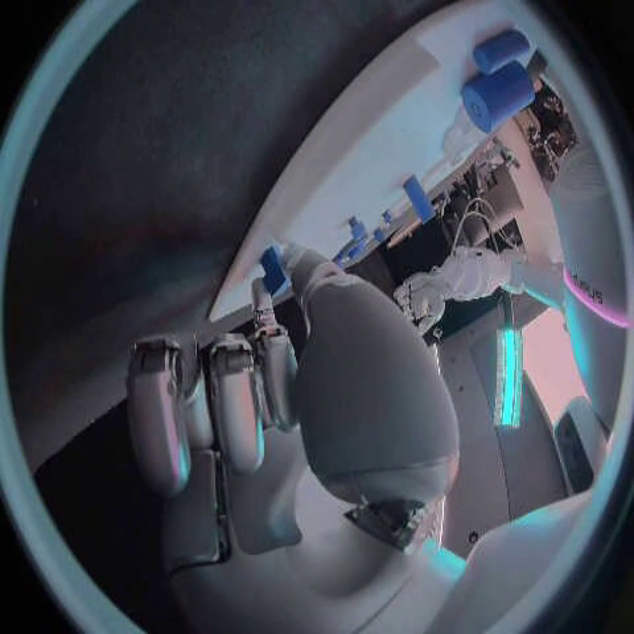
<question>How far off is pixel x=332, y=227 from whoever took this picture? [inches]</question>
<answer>approx. 5.1 inches</answer>
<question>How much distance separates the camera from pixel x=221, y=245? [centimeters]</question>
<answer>approx. 9.3 centimeters</answer>
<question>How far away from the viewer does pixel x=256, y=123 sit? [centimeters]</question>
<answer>approx. 4.8 centimeters</answer>
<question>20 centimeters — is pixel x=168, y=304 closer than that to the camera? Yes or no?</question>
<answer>yes</answer>
